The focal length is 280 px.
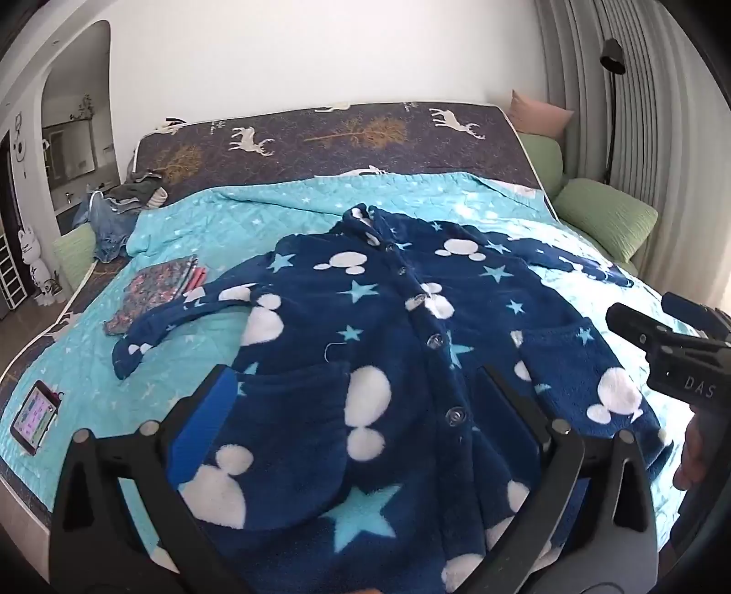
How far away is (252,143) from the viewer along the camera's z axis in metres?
1.046

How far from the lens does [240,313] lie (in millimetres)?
353

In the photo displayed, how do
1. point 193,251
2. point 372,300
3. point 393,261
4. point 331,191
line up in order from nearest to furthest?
1. point 372,300
2. point 393,261
3. point 193,251
4. point 331,191

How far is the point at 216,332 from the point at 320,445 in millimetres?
229

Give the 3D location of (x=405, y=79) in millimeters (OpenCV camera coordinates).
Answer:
(247, -1040, 1090)

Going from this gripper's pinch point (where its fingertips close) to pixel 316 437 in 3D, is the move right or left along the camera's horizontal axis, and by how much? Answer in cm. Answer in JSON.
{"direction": "left", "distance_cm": 2.5}

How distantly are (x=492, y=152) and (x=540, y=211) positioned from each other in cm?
33.5

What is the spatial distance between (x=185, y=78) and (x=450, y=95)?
1.402m

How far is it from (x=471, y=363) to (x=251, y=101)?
1448 mm

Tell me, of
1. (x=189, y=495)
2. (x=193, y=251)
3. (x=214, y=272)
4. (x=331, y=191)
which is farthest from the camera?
(x=331, y=191)

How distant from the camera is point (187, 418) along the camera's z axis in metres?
0.067

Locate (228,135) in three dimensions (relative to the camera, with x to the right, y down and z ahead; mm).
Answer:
(-577, -696, 1042)

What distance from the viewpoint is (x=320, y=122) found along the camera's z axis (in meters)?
1.073

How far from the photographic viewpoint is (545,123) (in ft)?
3.249

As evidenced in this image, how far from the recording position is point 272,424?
0.597 ft

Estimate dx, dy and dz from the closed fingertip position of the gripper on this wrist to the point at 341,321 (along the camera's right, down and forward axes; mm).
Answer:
(-15, -1, 167)

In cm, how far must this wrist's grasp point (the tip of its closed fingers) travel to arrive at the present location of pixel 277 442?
9.5

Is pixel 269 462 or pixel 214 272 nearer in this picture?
pixel 269 462

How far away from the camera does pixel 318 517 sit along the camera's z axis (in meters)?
0.121

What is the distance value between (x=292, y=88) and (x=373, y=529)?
1.507m

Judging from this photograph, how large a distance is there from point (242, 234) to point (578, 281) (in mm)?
841

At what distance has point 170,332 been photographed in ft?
1.231

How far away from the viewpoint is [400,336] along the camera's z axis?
26.3 cm

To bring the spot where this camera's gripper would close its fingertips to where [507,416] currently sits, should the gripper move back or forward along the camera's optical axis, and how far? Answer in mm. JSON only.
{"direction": "back", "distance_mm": 55}

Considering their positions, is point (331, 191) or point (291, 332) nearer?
point (291, 332)

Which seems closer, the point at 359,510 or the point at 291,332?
the point at 359,510

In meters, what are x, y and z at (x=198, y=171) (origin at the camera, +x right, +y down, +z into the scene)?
(-0.682, -0.513, 1.009)
